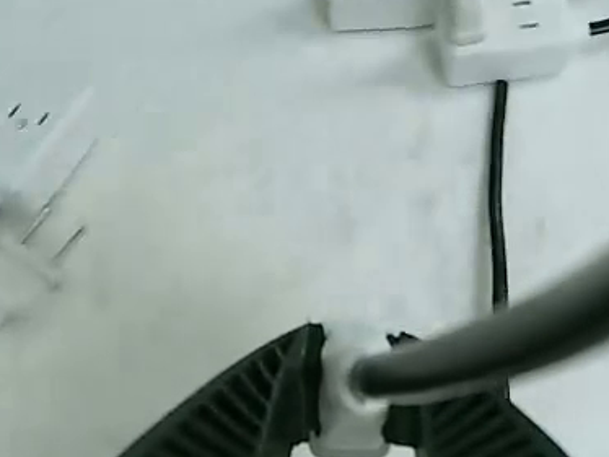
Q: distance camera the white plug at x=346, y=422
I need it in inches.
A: approx. 4.7 in
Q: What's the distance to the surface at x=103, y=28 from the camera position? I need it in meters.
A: approx. 0.318 m
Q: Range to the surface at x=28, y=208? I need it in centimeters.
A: approx. 25.9 cm
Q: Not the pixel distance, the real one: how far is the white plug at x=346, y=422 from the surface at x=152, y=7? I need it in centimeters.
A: approx. 24.5 cm
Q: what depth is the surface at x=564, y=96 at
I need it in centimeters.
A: approx. 26.3 cm
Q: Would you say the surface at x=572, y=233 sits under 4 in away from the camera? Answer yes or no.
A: no
